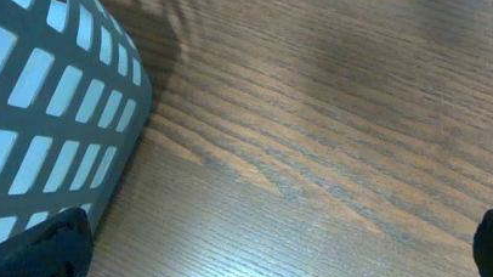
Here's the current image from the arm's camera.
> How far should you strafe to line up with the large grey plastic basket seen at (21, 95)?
That's 10.0 cm left.
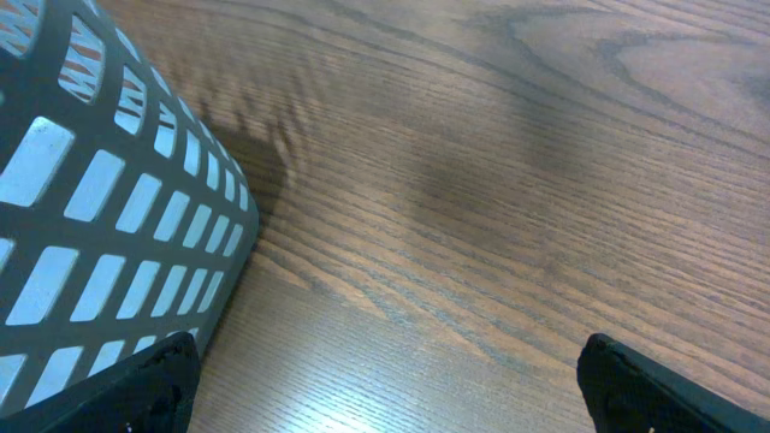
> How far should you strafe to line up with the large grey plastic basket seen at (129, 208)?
That's 9.9 cm left.
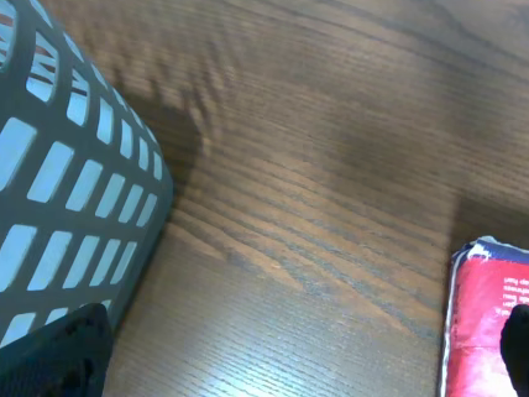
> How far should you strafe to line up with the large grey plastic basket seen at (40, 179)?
That's 10.0 cm left.
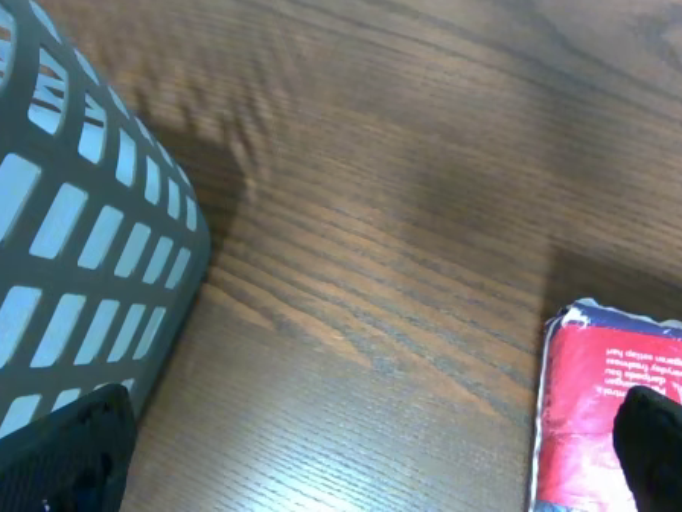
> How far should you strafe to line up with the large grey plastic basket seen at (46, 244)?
That's 10.1 cm left.
